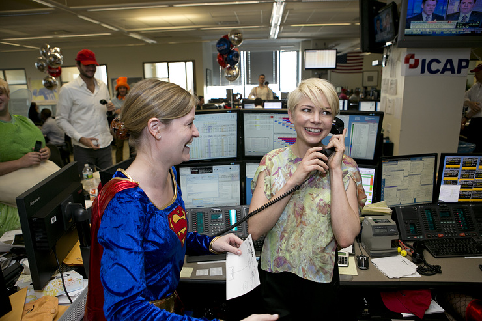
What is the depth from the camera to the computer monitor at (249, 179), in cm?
204.9
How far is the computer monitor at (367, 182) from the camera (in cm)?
196.1
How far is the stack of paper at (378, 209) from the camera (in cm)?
188.0
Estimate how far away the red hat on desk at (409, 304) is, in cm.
168.3
